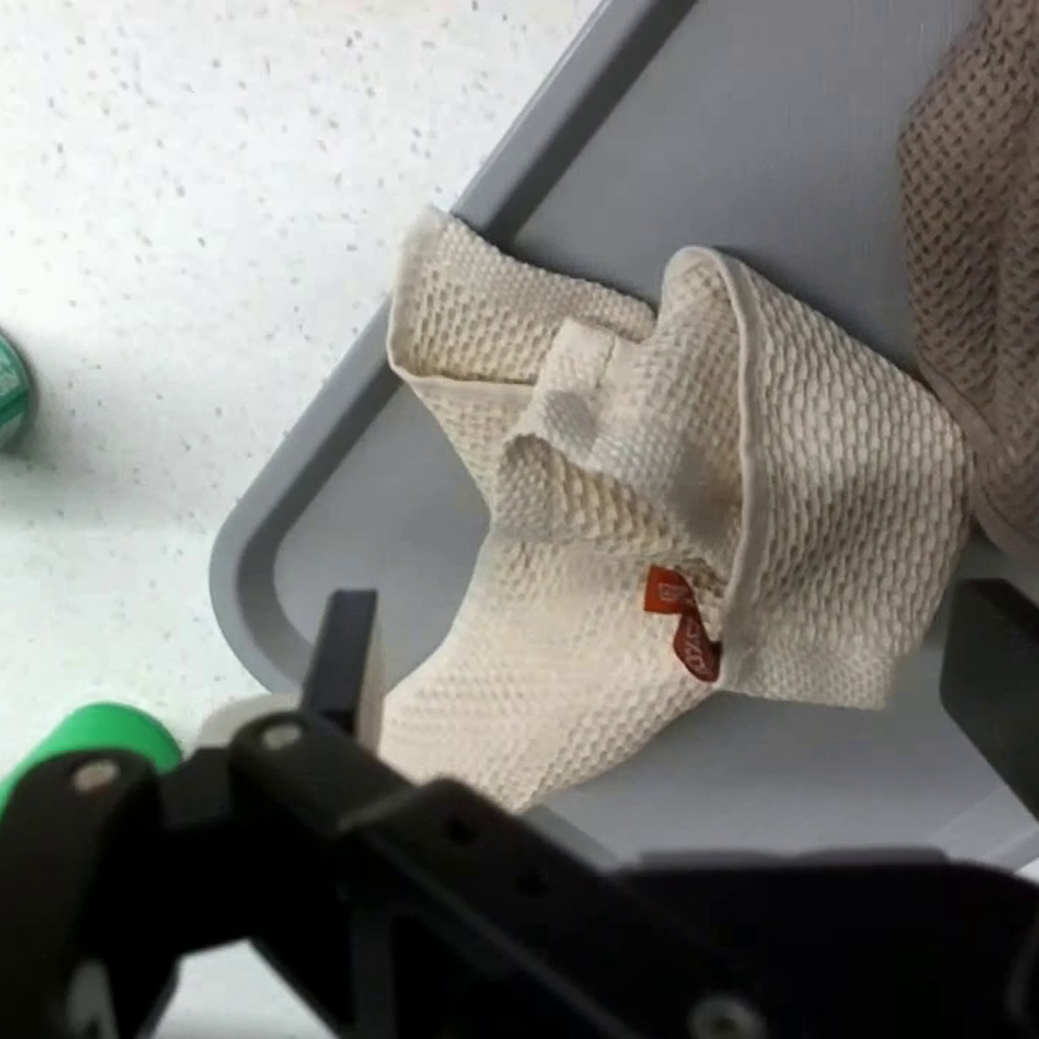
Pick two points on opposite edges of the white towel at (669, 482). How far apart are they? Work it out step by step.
Physical size ≈ 15.6 cm
Opposite edges: (632, 754), (702, 247)
Size in the image = √((702 - 632)² + (754 - 247)²) = 512 px
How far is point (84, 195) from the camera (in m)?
0.345
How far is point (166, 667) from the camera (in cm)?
43.7
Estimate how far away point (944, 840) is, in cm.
40.3
